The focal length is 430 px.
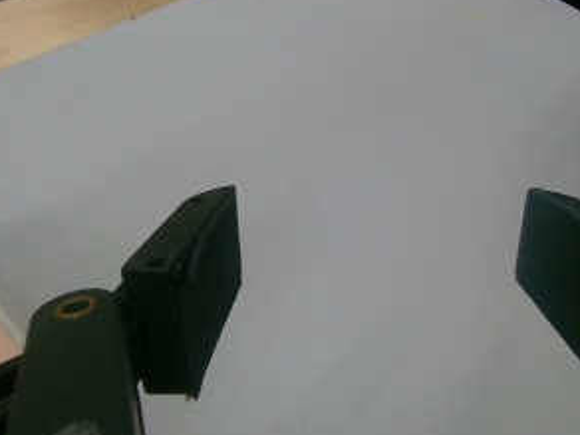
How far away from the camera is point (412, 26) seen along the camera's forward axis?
1.287ft

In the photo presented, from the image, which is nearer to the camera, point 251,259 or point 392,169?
point 251,259

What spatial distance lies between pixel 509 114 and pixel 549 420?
23.7 centimetres

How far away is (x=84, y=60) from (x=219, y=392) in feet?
0.833

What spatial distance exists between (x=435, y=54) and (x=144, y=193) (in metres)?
0.276

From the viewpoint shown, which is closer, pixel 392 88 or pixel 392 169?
pixel 392 169

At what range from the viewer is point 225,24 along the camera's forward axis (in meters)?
0.363

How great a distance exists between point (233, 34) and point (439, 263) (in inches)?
9.68

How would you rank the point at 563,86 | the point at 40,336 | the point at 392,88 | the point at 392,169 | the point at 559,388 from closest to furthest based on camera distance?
the point at 40,336
the point at 559,388
the point at 392,169
the point at 392,88
the point at 563,86

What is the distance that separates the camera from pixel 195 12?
0.367m

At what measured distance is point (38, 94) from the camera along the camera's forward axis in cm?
30.4

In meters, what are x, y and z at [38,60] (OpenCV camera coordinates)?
(-0.176, -0.111, 0.321)

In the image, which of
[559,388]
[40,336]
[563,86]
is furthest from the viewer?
[563,86]

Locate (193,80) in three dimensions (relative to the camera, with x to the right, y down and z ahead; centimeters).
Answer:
(-7.0, -10.1, 32.5)

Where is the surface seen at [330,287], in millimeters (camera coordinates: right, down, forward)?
(24, 40, 248)

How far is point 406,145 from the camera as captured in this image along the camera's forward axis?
0.312 meters

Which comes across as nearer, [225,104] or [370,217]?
[370,217]

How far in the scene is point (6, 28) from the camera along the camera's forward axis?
14.36 inches

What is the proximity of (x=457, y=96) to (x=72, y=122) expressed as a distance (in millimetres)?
289

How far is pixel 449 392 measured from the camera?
0.729ft

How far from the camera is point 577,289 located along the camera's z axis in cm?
8.0

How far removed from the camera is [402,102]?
1.103ft

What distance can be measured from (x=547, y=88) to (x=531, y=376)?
0.268 metres
